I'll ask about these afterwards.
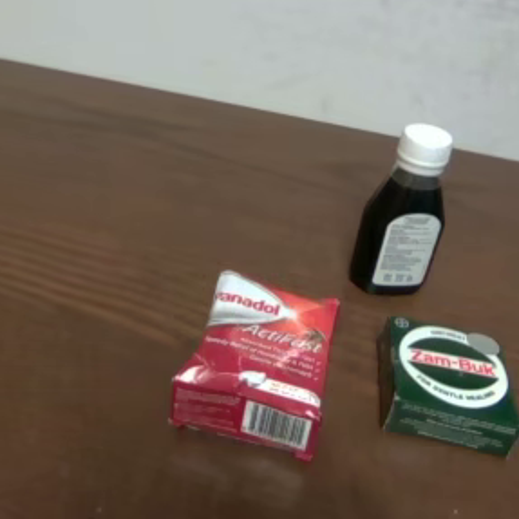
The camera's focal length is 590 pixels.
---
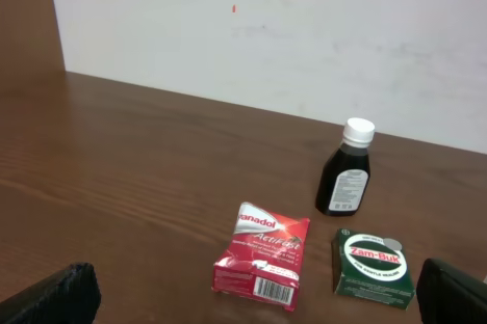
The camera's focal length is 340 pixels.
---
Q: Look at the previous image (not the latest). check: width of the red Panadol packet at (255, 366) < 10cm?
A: yes
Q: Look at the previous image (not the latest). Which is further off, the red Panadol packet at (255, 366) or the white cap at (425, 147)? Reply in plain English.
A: I'd go with the white cap.
